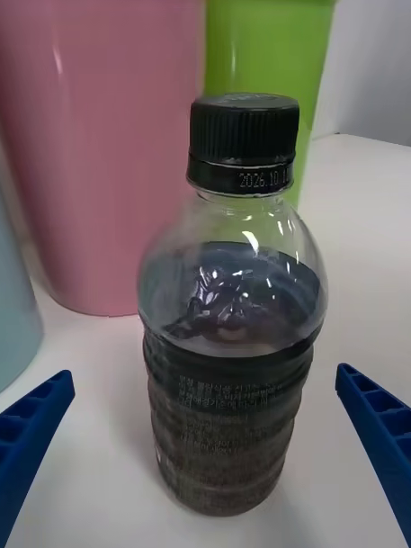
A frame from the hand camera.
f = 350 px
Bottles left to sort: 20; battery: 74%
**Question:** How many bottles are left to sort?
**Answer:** 20 bottles

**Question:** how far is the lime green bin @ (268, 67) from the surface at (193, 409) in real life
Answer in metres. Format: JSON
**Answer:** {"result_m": 0.271}

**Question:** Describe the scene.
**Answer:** A clear plastic bottle with a black cap and a dark lower part stands on a white surface. Behind it are large pink and lime green containers, with part of a pale blue one at the left edge. Two blue gripper fingers show at the lower sides.

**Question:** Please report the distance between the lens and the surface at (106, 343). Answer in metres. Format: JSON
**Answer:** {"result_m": 0.271}

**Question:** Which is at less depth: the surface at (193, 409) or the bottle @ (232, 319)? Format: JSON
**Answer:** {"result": "bottle @ (232, 319)"}

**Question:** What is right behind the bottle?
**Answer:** A pink container and a lime green container are behind the bottle.

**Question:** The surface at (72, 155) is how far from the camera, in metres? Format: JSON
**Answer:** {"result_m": 0.212}

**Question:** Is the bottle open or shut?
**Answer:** Shut

